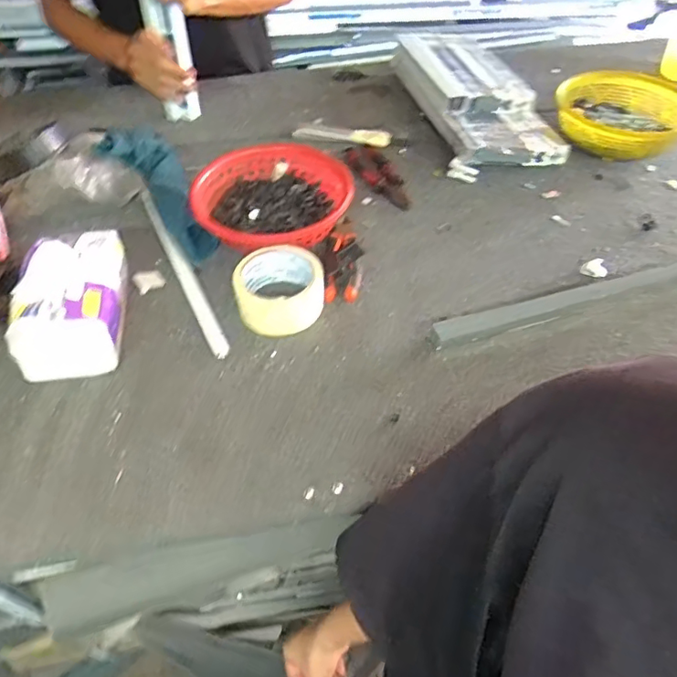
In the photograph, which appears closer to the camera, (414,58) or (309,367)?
(309,367)

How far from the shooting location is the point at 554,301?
615 mm

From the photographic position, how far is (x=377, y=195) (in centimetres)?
77.0

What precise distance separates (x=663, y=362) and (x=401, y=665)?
341 mm

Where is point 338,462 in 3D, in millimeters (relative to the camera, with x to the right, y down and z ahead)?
(-1, 115, 511)

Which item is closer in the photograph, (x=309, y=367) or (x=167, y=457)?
(x=167, y=457)

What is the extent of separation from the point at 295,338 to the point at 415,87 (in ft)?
1.95

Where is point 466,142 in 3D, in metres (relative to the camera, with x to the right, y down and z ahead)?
(0.187, -0.287, 0.797)

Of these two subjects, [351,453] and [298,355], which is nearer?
[351,453]

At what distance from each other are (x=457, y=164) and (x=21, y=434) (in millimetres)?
661

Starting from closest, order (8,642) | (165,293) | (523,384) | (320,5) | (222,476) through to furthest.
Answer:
1. (222,476)
2. (523,384)
3. (165,293)
4. (8,642)
5. (320,5)

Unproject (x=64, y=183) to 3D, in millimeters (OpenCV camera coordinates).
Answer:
(-365, -207, 707)

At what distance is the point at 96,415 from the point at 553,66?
1057mm

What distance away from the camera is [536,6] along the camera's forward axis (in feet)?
5.96

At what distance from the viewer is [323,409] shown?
0.55 meters

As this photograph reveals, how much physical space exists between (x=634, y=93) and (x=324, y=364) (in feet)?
2.35

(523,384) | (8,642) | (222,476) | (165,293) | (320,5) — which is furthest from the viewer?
(320,5)

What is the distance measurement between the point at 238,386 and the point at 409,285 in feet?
0.79

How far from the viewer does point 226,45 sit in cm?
101.4

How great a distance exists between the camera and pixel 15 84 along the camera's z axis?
74.15 inches

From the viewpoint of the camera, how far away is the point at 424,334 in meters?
0.61

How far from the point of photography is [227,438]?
53.0cm

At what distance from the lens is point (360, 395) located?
56.1cm
